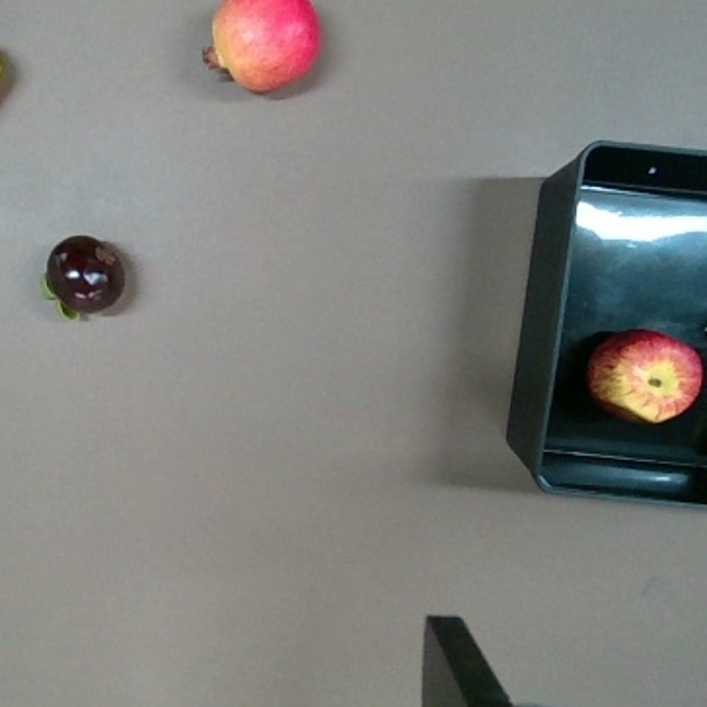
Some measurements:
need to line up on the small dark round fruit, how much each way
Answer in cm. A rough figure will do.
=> left: 12, up: 10
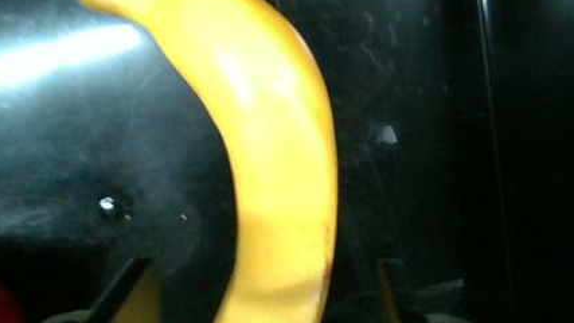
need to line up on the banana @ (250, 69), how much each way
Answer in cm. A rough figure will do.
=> left: 0, up: 7
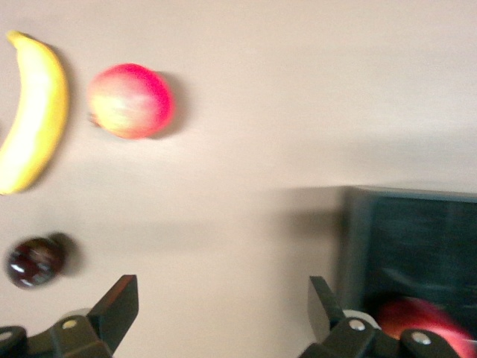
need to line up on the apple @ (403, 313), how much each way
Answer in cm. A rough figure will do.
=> right: 18, down: 8
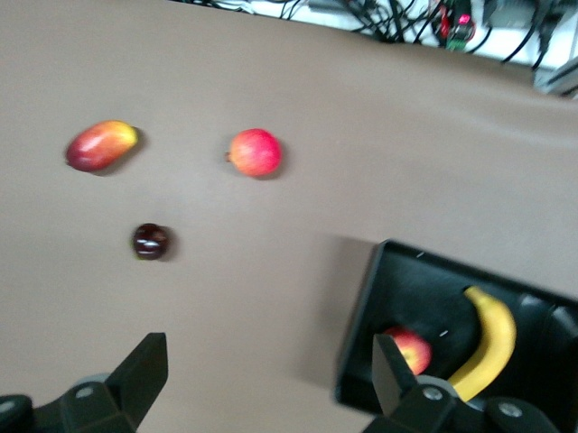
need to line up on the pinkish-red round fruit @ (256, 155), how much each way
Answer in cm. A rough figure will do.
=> left: 4, up: 13
